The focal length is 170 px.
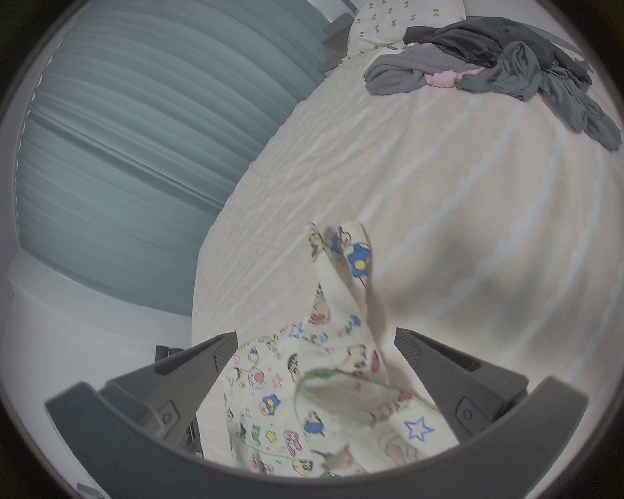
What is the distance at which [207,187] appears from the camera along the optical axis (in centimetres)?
110.4

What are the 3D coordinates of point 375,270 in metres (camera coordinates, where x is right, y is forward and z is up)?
(0.076, 0.193, -0.024)

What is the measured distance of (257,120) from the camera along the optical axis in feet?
3.14

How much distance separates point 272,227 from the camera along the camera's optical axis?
41.1 cm

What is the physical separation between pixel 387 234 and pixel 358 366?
0.491 ft

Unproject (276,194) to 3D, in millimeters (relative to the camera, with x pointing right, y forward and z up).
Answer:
(-104, 470, 158)

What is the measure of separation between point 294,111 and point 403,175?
0.93 m

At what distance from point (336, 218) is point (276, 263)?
160 mm

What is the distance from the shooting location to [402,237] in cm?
18.2

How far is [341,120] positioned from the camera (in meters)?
0.38

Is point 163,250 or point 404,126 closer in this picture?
point 404,126

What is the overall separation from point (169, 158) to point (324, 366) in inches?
56.75

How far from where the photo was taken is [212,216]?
1.26 meters

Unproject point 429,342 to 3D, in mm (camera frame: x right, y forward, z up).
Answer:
(53, 61, -42)

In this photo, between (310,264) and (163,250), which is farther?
(163,250)

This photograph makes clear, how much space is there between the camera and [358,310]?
14.2 centimetres

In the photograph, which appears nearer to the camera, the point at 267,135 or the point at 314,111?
the point at 314,111

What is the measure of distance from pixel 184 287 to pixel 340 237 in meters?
2.04

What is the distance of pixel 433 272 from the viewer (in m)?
0.15

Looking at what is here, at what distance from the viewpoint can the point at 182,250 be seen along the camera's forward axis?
1321 mm

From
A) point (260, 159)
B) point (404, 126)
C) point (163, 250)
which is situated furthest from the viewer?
point (163, 250)

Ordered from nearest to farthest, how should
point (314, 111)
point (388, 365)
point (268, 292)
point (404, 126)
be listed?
point (388, 365), point (404, 126), point (268, 292), point (314, 111)

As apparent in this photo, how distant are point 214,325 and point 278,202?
45.2 cm
